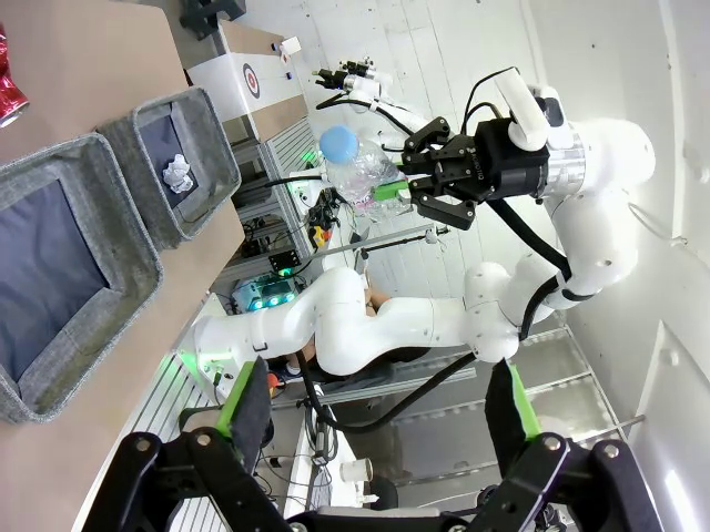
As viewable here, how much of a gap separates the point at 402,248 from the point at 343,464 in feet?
8.40

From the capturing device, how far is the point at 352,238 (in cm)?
277.5

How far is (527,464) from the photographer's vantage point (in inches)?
3.67

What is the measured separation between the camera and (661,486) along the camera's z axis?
201.4cm

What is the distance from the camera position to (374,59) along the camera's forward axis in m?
2.94

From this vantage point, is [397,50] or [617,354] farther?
[397,50]

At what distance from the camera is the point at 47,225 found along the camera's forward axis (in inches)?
14.96

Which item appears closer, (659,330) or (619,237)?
(619,237)

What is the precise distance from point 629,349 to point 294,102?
2.89m

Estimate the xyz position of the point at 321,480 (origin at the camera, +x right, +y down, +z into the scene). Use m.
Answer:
(-0.115, 0.630, 1.102)

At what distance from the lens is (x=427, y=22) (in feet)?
8.99

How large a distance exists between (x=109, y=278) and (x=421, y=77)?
3079 mm

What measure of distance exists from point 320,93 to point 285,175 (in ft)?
5.11

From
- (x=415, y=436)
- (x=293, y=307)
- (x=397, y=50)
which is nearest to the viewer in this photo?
(x=293, y=307)

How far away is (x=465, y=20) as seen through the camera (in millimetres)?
2695

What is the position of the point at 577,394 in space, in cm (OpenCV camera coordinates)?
(188.2, 105.6, 302.0)

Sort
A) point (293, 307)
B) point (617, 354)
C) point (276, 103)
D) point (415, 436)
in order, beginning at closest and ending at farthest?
1. point (293, 307)
2. point (276, 103)
3. point (617, 354)
4. point (415, 436)

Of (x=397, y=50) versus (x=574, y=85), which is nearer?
(x=574, y=85)

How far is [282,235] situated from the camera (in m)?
2.11

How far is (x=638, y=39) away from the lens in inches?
59.59

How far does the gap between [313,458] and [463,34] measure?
311.1 cm

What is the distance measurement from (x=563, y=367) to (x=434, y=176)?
3.52 m

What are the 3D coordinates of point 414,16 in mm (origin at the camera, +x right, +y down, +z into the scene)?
(436, -2022, 2725)
